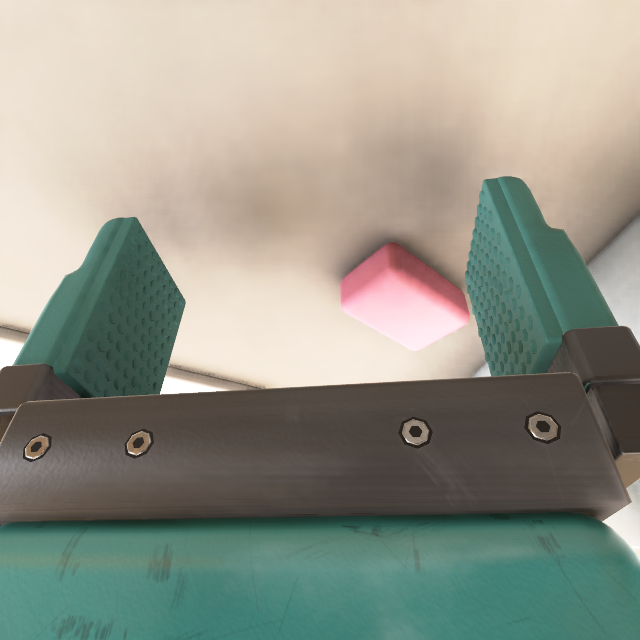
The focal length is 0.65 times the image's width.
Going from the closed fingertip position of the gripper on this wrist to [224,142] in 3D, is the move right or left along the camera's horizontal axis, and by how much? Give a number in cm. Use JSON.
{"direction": "left", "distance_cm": 2.6}

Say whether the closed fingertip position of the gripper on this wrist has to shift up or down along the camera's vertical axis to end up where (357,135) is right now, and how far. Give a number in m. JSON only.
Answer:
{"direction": "up", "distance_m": 0.032}

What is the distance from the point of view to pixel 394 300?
15.2 cm

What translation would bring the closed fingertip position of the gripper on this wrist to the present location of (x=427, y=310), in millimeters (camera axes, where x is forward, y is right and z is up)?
(26, 42, -18)

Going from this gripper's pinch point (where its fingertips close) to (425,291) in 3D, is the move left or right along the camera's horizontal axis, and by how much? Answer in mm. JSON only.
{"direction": "right", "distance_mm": 40}

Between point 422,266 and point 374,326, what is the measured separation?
2.9 centimetres

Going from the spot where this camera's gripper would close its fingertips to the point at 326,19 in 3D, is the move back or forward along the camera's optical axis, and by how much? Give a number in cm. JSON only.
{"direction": "back", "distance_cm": 2.9}

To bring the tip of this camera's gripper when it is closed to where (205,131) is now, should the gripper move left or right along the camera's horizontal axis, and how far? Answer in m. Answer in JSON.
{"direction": "left", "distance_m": 0.031}

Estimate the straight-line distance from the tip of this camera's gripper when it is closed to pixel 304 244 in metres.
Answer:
0.03

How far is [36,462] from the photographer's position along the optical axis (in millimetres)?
68

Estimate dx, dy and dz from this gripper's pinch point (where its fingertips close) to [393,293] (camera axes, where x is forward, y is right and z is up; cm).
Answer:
(2.0, 2.8, -1.2)

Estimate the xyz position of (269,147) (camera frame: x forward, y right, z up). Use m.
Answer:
(0.126, -0.015, 0.051)

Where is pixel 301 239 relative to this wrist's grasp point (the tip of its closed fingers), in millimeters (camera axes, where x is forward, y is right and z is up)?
(24, -4, 8)

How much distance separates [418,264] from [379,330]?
3.0 cm

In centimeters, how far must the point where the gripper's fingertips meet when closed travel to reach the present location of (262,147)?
3.3

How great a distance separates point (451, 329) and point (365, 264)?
0.141 ft

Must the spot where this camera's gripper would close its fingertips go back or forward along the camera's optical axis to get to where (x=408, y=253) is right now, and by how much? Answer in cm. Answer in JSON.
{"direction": "forward", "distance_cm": 2.3}

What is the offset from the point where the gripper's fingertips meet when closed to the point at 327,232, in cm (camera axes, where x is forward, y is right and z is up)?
(2.2, 0.5, 1.0)

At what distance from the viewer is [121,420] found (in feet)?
0.23

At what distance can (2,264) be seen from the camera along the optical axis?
0.17 meters
